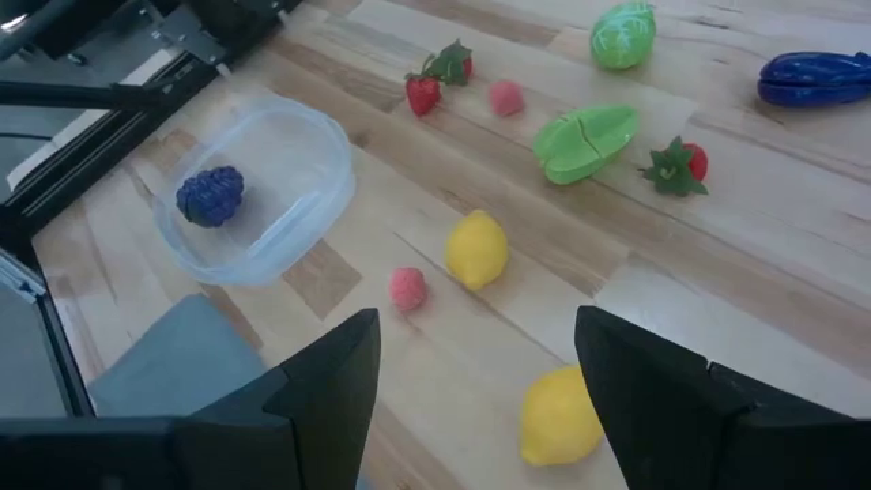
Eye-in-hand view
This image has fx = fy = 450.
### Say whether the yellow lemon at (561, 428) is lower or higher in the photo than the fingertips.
lower

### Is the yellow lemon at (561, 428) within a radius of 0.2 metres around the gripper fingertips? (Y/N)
Y

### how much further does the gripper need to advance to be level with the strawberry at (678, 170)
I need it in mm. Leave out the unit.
184

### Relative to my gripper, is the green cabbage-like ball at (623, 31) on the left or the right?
right

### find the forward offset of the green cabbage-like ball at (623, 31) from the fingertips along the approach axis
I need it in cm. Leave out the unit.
27.7

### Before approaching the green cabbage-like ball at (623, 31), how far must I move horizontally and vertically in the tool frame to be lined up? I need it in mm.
131 to the right / 91 up

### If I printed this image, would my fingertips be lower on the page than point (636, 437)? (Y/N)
N

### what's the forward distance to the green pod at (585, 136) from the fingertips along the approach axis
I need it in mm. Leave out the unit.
215

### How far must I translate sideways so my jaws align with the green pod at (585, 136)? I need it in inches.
3.6 to the right

